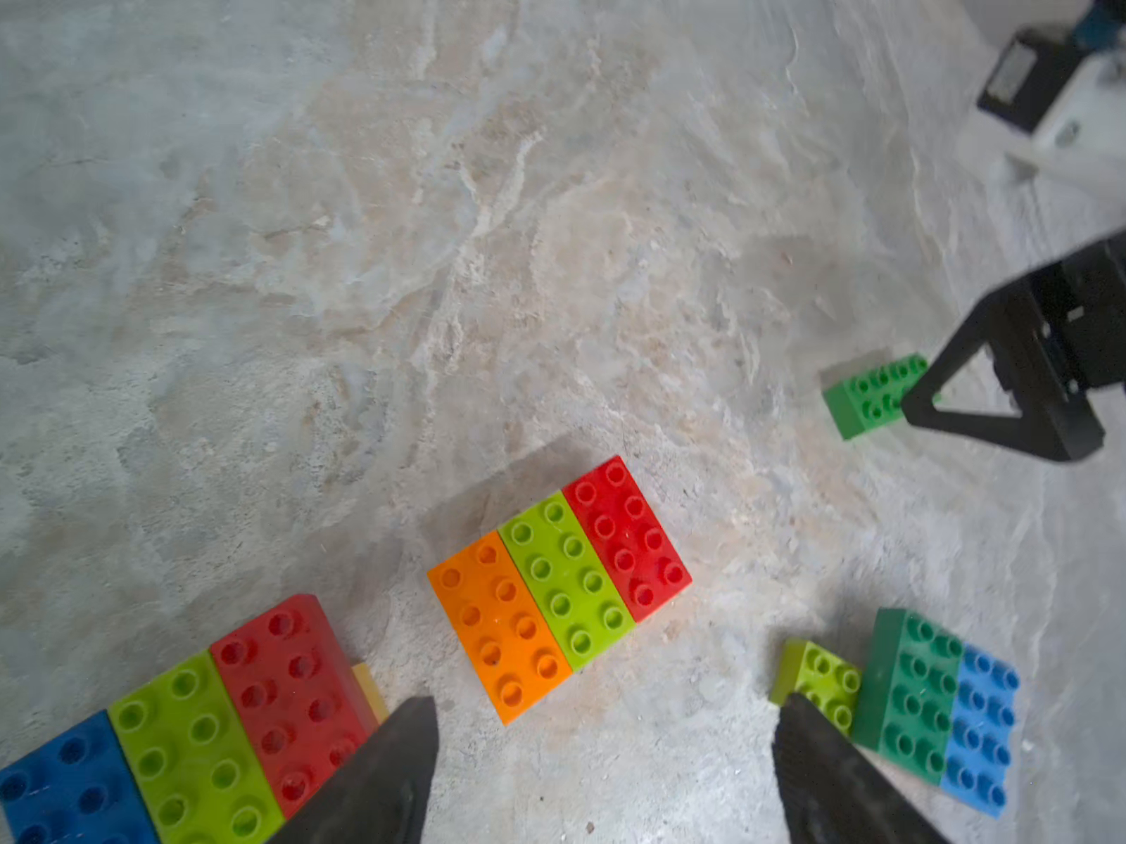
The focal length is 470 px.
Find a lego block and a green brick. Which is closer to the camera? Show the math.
Lego block: at (576, 596), depth: about 19.2 cm
Green brick: at (177, 725), depth: about 15.7 cm
Depths: 15.7 < 19.2
Closer: green brick
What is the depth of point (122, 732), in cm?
15.4
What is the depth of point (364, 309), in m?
0.249
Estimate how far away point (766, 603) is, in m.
0.244
